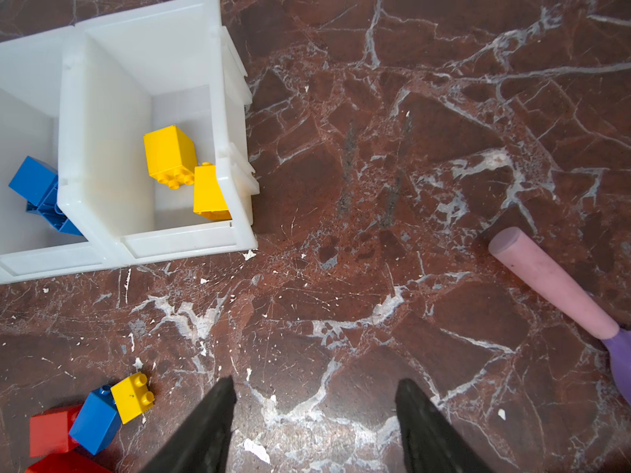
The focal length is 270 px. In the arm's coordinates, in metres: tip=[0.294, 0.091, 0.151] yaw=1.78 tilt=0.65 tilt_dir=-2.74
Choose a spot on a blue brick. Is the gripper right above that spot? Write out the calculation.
Blue brick: pixel (96, 426)
Spot straight below the gripper: (332, 328)
Error right in the image ≈ -0.206 m
Error up in the image ≈ -0.079 m
Image right, in the arm's axes = (cos(yaw), sin(yaw)) = (cos(1.78), sin(1.78)) = (-0.208, 0.978)
Image up, in the arm's axes = (-sin(yaw), cos(yaw)) = (-0.978, -0.208)
Move = error right · image right + error up · image up = -0.206 · (-0.208, 0.978) + (-0.079) · (-0.978, -0.208) = (0.120, -0.185) m
Goal = tip + move = (0.294, 0.091) + (0.120, -0.185) = (0.414, -0.094) m
Distance to move = √(0.120² + (-0.185)²) = 0.221 m
Lined up (within 0.02 m)? 0.221 ≥ 0.02, so no
